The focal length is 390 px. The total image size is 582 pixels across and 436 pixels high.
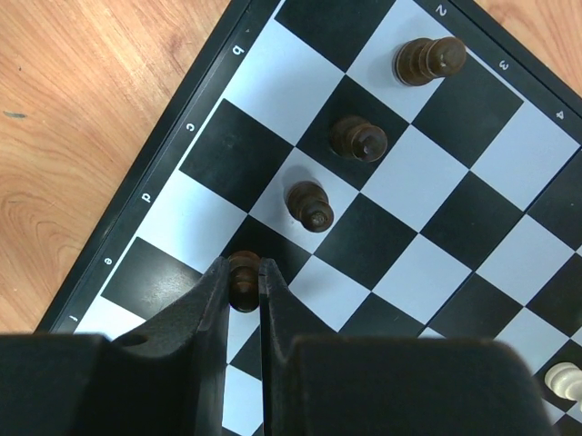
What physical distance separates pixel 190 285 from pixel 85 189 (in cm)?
6.0

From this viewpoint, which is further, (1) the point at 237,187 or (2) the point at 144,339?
(1) the point at 237,187

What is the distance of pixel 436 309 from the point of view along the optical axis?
177 mm

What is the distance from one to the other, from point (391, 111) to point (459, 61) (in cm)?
3.2

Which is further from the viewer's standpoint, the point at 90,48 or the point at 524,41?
the point at 524,41

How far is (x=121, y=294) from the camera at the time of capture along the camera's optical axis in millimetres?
157

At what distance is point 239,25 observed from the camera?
13.3 centimetres

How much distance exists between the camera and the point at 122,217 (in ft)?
0.483

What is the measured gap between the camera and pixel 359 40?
0.457ft

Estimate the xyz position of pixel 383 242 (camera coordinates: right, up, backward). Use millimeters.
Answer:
(38, -10, -164)

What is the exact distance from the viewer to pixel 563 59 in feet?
0.550

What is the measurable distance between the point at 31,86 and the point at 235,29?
84mm

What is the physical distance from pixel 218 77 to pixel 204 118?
1.5 centimetres

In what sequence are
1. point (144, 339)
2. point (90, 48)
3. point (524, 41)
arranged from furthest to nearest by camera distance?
point (524, 41), point (90, 48), point (144, 339)

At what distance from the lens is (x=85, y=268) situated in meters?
0.152

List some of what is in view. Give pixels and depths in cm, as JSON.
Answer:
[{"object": "board", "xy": [416, 177], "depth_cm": 15.7}]

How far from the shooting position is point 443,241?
0.167 m

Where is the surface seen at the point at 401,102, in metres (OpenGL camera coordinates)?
(0.041, 0.043, -0.148)
